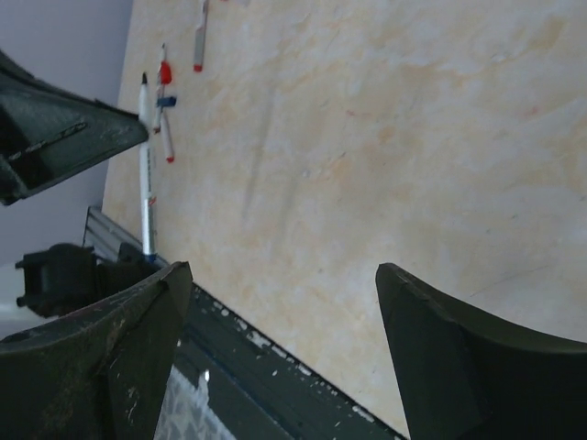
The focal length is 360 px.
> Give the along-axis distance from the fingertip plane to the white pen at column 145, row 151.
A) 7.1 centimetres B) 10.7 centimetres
B
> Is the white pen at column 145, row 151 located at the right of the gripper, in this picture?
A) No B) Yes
A
